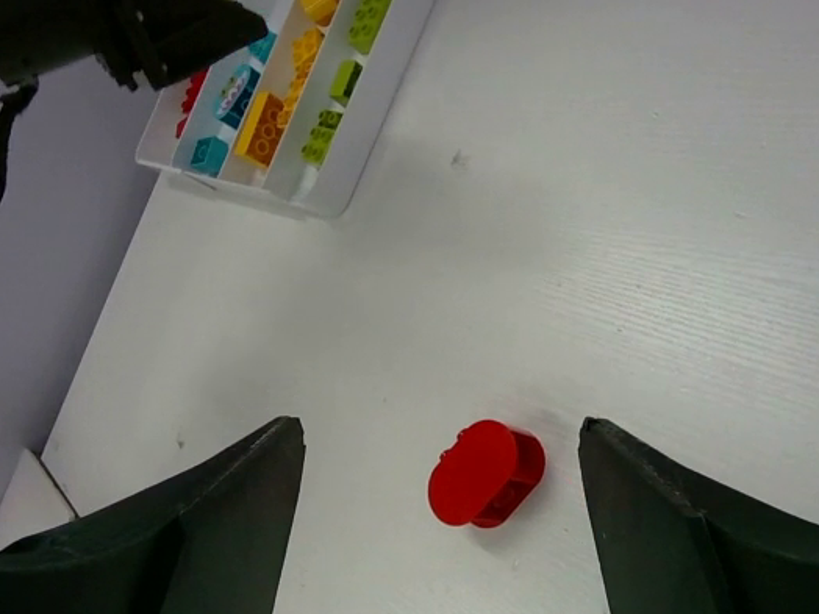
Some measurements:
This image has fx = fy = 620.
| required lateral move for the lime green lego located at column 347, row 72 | left |
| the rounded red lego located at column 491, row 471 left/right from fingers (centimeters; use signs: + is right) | 2.7 |
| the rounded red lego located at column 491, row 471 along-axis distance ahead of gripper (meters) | 0.077 |
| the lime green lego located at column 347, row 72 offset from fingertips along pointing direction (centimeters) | 40.7 |
